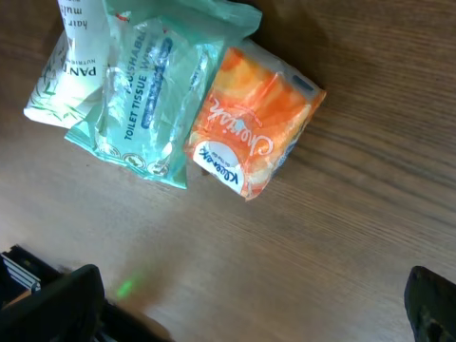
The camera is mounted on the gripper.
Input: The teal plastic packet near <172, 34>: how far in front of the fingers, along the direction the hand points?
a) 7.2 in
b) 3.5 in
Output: b) 3.5 in
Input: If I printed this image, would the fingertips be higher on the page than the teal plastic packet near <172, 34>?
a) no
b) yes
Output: a) no
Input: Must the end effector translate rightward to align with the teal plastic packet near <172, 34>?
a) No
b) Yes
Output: a) No
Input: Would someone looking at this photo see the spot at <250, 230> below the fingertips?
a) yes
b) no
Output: b) no
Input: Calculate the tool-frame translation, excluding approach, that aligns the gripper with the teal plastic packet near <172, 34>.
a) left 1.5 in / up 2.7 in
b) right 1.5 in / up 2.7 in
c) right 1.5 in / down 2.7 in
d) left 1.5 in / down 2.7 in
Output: a) left 1.5 in / up 2.7 in
